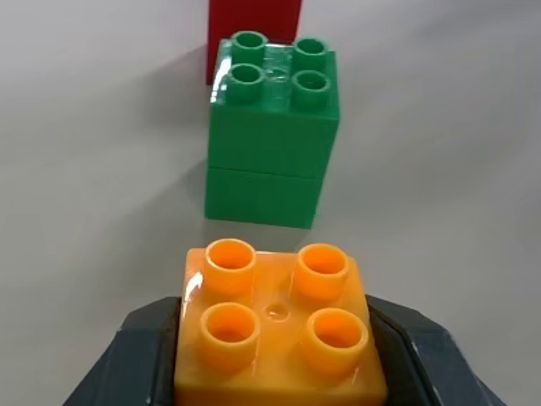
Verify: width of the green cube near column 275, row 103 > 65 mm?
No.
